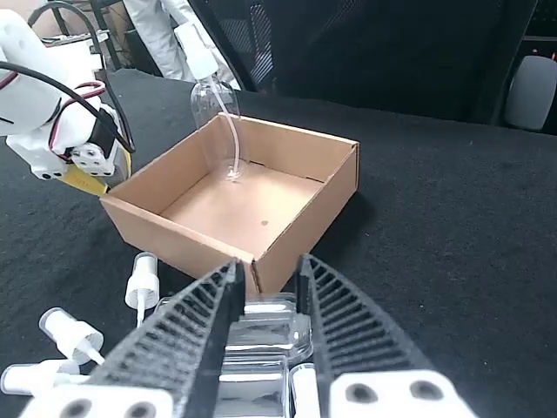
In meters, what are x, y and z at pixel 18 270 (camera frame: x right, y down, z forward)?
(-0.237, 0.054, 0.350)

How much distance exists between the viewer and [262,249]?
339 millimetres

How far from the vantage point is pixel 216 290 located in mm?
115

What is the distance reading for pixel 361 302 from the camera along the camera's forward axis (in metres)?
0.105

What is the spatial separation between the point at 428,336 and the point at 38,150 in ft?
1.032

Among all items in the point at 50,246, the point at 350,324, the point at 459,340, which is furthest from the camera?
the point at 50,246

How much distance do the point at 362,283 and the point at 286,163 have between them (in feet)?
0.553

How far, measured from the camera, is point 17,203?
1.408 feet

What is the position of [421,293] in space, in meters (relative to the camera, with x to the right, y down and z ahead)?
(0.094, 0.059, 0.272)

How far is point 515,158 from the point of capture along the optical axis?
37.0 cm

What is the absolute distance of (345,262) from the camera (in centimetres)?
30.3

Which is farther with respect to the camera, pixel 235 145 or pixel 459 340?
pixel 235 145

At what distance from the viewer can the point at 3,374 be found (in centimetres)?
26.3

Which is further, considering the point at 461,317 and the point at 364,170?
the point at 364,170

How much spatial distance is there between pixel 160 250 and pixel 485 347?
0.807 ft

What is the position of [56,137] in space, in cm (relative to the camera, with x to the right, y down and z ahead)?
(-17.7, -5.6, 30.4)

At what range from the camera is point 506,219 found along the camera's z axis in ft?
1.027

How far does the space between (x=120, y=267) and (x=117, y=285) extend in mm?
19

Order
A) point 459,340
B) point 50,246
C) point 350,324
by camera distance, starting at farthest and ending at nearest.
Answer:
1. point 50,246
2. point 459,340
3. point 350,324

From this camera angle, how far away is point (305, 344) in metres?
0.251

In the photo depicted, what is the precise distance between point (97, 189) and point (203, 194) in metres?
0.098

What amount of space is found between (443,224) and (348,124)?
0.612ft

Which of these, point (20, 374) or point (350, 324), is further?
point (20, 374)
